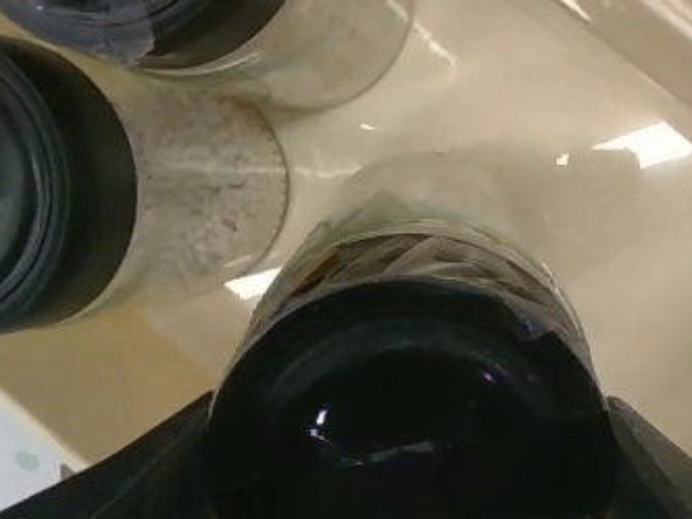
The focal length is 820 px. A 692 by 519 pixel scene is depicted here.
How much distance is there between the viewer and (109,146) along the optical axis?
0.568 feet

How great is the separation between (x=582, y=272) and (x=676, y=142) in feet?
0.152

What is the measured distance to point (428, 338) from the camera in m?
0.117

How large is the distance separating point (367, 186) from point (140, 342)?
0.091 m

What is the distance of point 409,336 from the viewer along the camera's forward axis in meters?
0.118

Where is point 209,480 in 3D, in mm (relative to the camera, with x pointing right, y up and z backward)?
(-19, -32, -121)

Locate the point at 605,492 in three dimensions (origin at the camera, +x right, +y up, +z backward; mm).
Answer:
(38, -34, -115)

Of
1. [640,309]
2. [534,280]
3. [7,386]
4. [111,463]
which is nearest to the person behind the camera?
[111,463]

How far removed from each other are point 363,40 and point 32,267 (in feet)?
0.336

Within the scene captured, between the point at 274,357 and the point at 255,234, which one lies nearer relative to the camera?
the point at 274,357

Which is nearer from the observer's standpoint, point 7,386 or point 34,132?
point 34,132

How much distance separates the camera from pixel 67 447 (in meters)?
0.204

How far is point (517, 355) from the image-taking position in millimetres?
117

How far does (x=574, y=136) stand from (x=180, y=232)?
0.374 feet

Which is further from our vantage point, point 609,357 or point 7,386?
point 609,357

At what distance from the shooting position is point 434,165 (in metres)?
0.228

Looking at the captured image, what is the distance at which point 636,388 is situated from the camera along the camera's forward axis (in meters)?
0.235

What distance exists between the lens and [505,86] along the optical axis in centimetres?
23.8

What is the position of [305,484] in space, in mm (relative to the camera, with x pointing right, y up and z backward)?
(-6, -33, -122)

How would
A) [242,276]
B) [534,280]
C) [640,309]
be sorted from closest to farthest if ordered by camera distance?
[534,280]
[640,309]
[242,276]

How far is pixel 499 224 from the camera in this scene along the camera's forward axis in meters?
0.198

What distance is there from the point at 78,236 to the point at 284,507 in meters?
0.071

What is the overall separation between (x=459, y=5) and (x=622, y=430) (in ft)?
0.525
